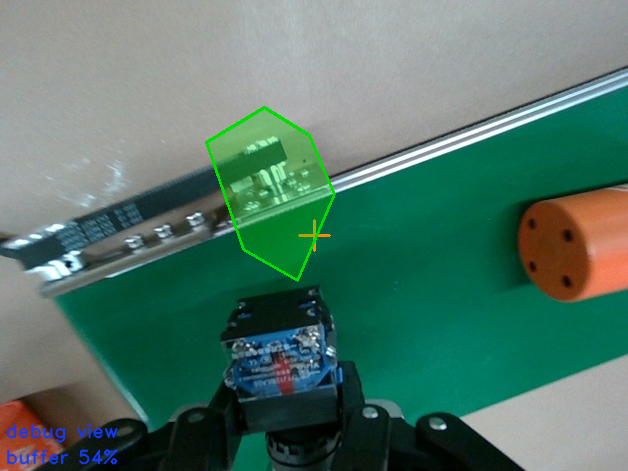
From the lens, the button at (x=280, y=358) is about 12.2 centimetres away.
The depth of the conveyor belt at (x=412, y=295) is 18.5 centimetres.
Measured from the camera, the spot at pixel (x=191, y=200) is 17.4 centimetres away.
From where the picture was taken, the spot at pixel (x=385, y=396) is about 20.3 centimetres away.
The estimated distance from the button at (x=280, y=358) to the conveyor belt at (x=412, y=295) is 8.6 centimetres.
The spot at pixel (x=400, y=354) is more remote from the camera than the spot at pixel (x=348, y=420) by 8.2 centimetres.
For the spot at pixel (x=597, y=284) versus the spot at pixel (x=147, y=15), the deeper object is the spot at pixel (x=147, y=15).
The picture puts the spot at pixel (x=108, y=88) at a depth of 19.9 centimetres.
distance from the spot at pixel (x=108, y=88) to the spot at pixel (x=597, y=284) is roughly 24.7 centimetres
